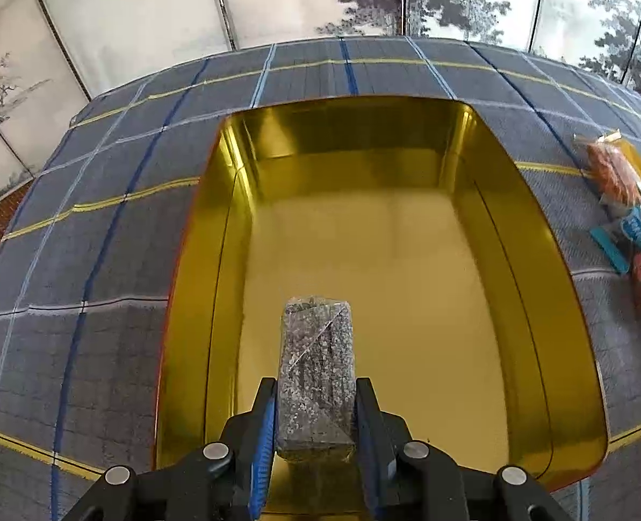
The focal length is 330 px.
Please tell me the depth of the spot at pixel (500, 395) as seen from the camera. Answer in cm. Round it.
14 cm.
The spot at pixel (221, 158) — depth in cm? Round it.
20 cm.
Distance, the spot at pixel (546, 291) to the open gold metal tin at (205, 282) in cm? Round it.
17 cm.
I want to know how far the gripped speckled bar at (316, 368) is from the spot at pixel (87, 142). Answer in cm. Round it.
43 cm.
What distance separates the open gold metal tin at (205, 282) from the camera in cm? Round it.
16 cm.
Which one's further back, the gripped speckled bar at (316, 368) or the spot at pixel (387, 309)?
The spot at pixel (387, 309).
